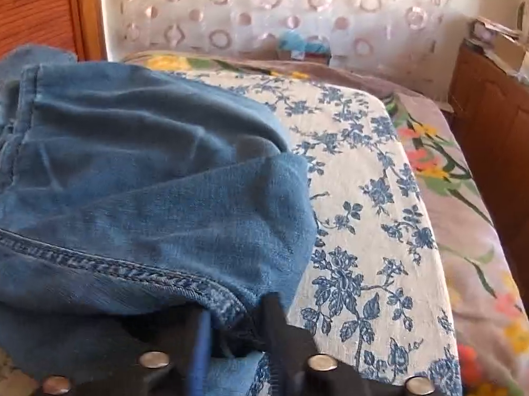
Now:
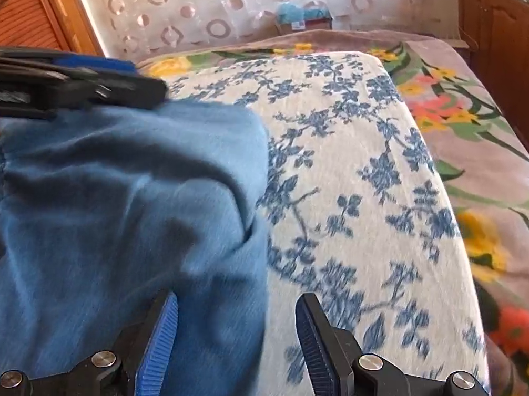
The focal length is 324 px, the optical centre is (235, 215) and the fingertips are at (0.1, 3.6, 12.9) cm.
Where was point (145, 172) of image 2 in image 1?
[198, 125]
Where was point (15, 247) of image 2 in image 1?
[45, 172]
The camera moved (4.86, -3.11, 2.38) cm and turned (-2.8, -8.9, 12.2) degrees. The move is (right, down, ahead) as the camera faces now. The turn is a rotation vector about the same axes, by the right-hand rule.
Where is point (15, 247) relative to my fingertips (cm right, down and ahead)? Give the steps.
In image 1: (45, 172)
Lens distortion: too large to triangulate
Estimated depth ≈ 18.0 cm
Right of the camera ≈ -14.8 cm
Down from the camera ≈ 2.1 cm
From the fingertips = (right, down, depth) - fingertips = (-14.8, 2.1, 18.0) - (0.1, 3.6, 12.9) = (-14.9, -1.5, 5.1) cm
Between the fingers? no
